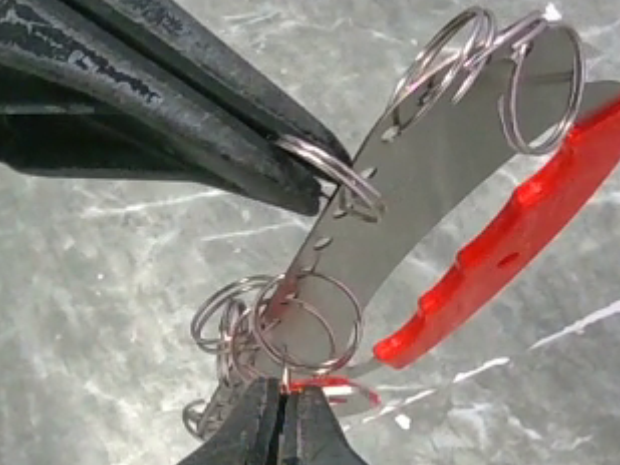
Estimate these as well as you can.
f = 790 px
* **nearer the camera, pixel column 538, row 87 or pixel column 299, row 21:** Pixel column 538, row 87
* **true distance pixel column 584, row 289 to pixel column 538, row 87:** 0.294 meters
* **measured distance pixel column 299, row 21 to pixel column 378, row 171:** 0.405 meters
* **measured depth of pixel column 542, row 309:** 0.413 meters
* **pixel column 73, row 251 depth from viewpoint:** 0.501 meters
